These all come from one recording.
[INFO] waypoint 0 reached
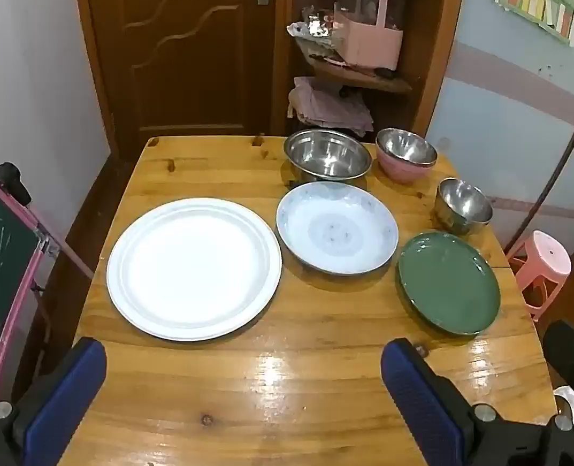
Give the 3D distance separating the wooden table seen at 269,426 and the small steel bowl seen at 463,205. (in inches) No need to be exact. 19
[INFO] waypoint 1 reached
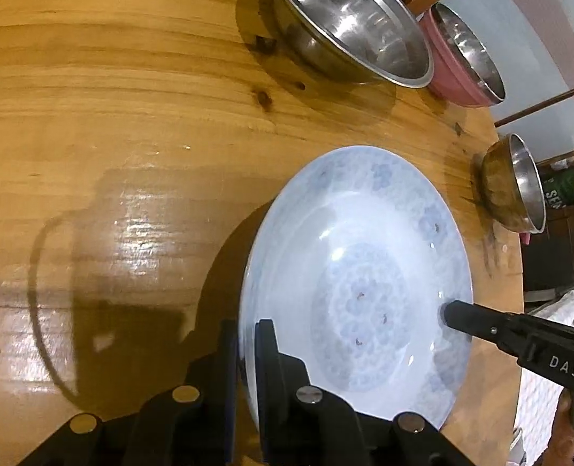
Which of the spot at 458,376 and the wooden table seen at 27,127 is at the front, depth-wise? wooden table seen at 27,127
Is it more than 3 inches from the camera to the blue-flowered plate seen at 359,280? Yes
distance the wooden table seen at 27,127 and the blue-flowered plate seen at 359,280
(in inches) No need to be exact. 8
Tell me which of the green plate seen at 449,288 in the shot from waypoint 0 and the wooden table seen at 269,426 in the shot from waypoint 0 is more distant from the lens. green plate
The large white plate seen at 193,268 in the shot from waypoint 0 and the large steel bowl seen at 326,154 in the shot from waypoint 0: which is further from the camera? large steel bowl
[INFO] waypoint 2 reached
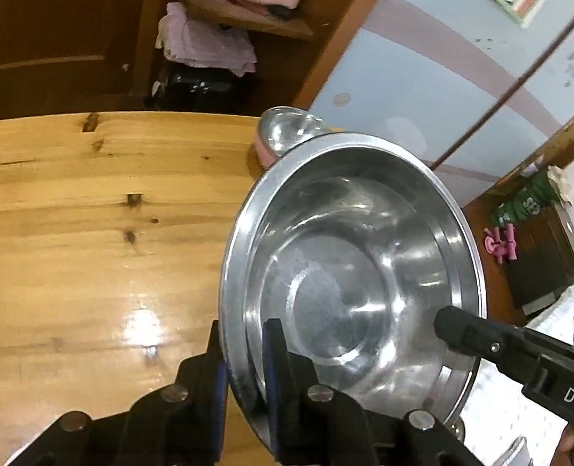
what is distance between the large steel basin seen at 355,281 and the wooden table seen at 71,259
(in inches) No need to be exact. 11
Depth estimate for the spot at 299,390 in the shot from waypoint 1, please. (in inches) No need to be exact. 3
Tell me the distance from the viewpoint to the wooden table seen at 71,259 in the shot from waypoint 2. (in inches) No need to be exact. 12
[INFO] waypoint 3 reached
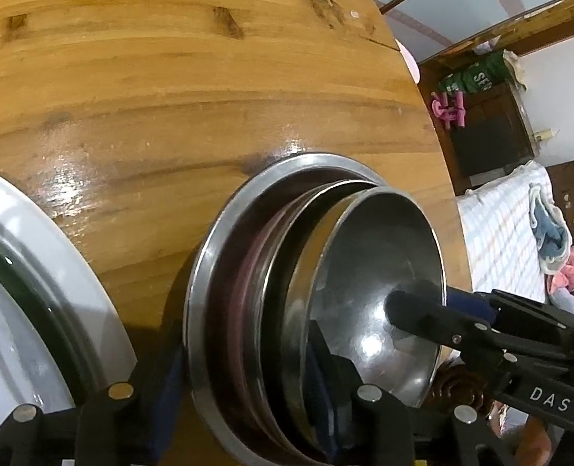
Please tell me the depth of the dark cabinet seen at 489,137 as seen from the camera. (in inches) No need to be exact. 70
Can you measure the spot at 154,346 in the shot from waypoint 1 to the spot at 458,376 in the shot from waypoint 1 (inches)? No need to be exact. 7
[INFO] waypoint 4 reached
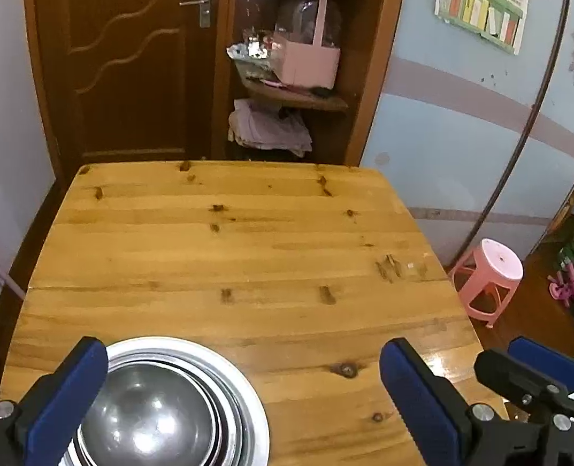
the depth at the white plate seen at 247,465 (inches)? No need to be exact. 10
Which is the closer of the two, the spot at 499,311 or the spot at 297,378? spot at 297,378
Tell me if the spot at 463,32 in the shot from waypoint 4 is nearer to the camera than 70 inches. Yes
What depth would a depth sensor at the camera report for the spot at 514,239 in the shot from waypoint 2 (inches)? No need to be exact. 72
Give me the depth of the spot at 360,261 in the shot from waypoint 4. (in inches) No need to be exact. 20
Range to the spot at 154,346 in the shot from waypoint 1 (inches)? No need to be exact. 5
